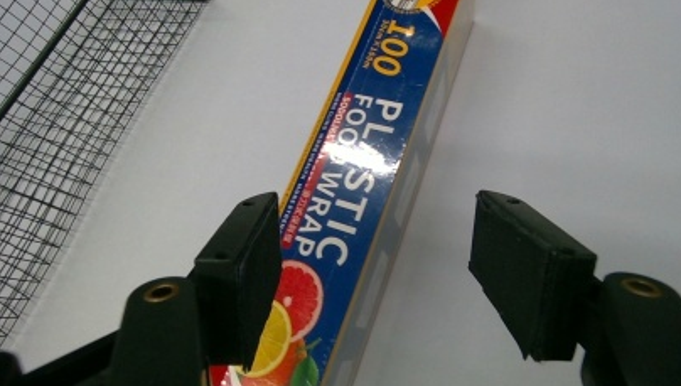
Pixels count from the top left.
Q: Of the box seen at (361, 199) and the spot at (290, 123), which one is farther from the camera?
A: The spot at (290, 123).
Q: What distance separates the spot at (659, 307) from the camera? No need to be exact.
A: Approximately 6 centimeters.
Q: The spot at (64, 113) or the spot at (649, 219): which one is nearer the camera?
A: The spot at (649, 219).
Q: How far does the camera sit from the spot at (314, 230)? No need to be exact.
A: Approximately 17 centimeters.
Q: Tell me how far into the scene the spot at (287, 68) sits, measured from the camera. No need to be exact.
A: Approximately 29 centimeters.
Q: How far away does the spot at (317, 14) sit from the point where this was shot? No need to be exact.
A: Approximately 30 centimeters.
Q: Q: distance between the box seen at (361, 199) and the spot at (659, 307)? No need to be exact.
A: Approximately 12 centimeters.
